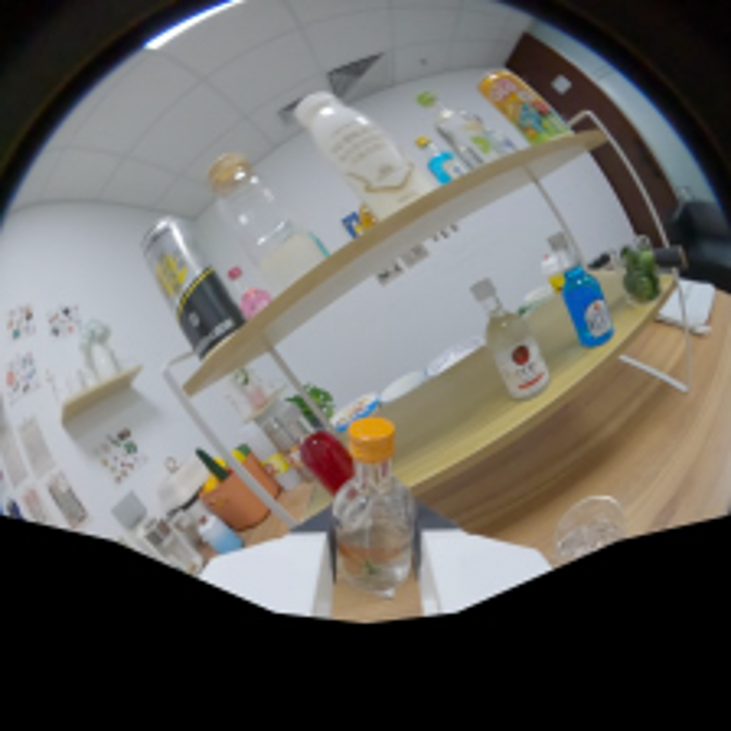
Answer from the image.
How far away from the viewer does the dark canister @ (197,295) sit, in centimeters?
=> About 19.6 cm.
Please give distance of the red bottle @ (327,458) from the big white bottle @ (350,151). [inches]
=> About 9.5 in.
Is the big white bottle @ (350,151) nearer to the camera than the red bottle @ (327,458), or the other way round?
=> The big white bottle.
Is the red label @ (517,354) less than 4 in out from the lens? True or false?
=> False.
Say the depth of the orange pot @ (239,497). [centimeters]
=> About 61.3 cm.
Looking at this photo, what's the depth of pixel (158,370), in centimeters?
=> About 99.0 cm.
